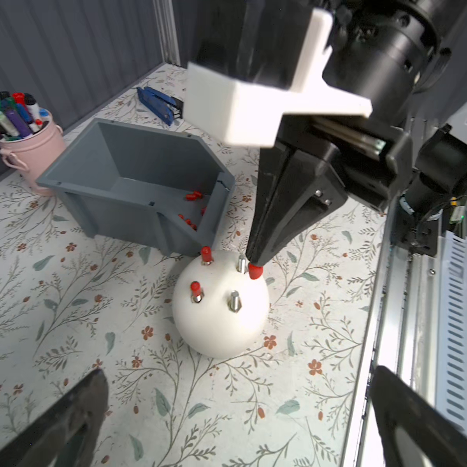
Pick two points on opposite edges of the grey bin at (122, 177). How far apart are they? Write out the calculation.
Real size ≈ 26.4 cm
Edge pixels: (51, 165), (227, 206)
Size in pixels = √((227 − 51)² + (206 − 165)²) = 181 px
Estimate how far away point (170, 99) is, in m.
0.653
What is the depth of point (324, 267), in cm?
42.6
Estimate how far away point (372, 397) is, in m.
0.093
